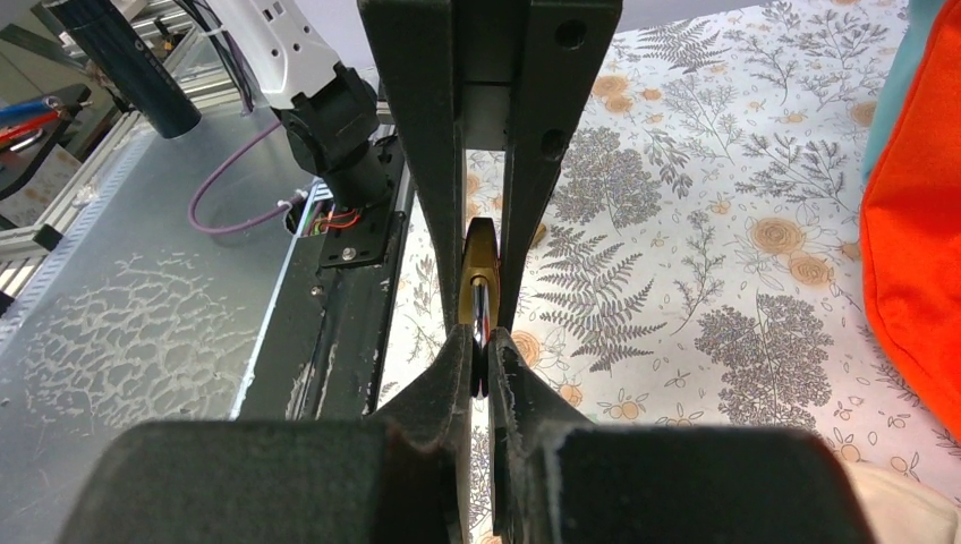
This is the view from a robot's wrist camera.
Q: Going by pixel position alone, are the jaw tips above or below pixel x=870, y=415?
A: Above.
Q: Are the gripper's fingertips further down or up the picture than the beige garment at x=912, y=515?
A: Up.
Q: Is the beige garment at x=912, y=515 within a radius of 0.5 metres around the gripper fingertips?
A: Yep.
